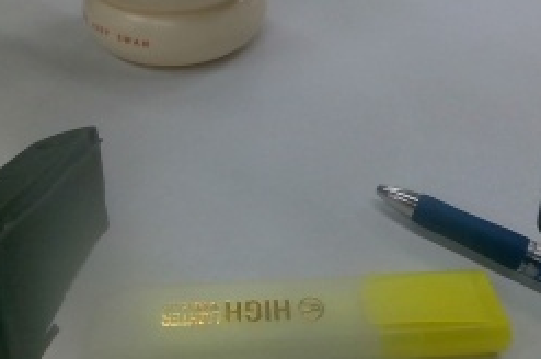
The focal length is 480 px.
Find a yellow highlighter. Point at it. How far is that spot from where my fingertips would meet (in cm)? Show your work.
Where the fingertips would meet: at (315, 140), depth ≈ 11.2 cm
Yellow highlighter: at (329, 314), depth ≈ 13.6 cm
Ahead = object depth - fingertip depth = 13.6 - 11.2 = 2.4 cm
Right of the fingertips ≈ 0.6 cm
Down from the fingertips ≈ 5.1 cm
Straight-line distance = √(ahead² + right² + down²) = √(2.4² + 0.6² + 5.1²) = 5.7 cm
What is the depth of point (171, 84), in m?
0.244
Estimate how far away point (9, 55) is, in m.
0.262
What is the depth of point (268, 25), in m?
0.294
